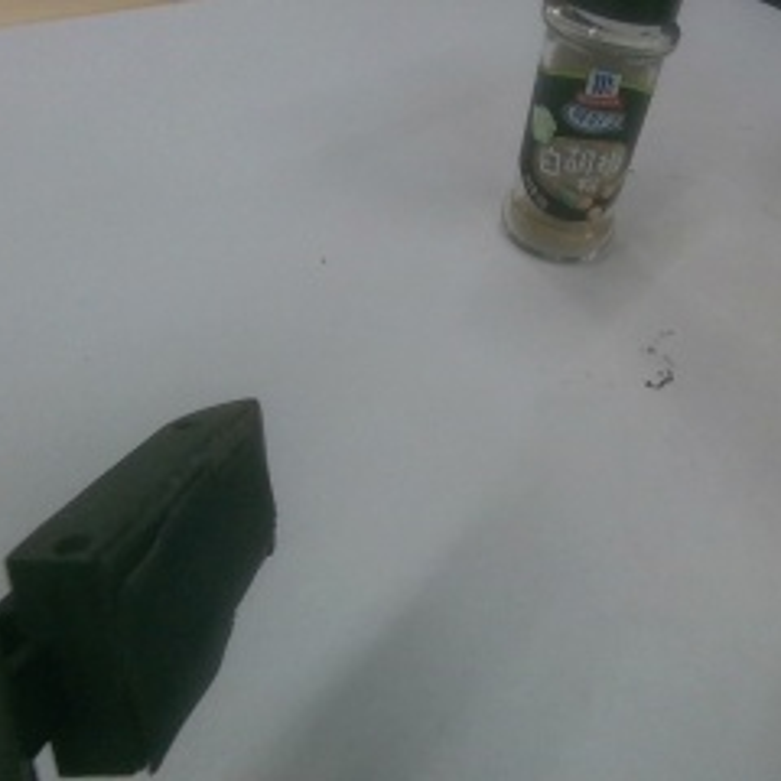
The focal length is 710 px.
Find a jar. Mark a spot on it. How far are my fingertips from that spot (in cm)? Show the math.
Where the fingertips would meet: pixel (554, 437), depth ≈ 11.4 cm
Jar: pixel (587, 138), depth ≈ 22.1 cm
Forward = object depth - fingertip depth = 22.1 - 11.4 = 10.7 cm
Right of the fingertips ≈ 1.9 cm
Down from the fingertips ≈ -8.7 cm
Total distance = √(forward² + right² + down²) = √(10.7² + 1.9² + (-8.7)²) = 13.9 cm
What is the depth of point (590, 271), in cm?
25.4
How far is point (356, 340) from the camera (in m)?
0.209
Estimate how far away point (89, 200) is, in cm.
23.2
